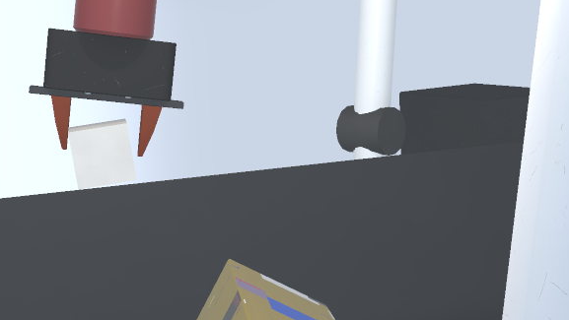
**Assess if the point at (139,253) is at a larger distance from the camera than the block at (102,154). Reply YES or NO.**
NO

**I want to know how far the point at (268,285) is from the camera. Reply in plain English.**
The point at (268,285) is at a depth of 69.7 centimeters.

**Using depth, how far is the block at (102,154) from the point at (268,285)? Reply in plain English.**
The distance from the block at (102,154) to the point at (268,285) is 26.3 centimeters.

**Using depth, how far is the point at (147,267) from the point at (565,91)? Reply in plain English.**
A string stretched from the point at (147,267) to the point at (565,91) would measure 50.8 centimeters.

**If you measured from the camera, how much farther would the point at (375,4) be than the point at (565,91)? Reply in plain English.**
Compared with the point at (565,91), the point at (375,4) is farther from the lens by 89.0 centimeters.

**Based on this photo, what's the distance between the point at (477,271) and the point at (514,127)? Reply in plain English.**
The real-world distance between the point at (477,271) and the point at (514,127) is approximately 211.0 centimeters.

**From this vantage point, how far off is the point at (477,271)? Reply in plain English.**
The point at (477,271) has a depth from the camera of 86.5 centimeters.

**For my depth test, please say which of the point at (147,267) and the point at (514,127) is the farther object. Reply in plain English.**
Of the point at (147,267) and the point at (514,127), the one with the larger depth is the point at (514,127).

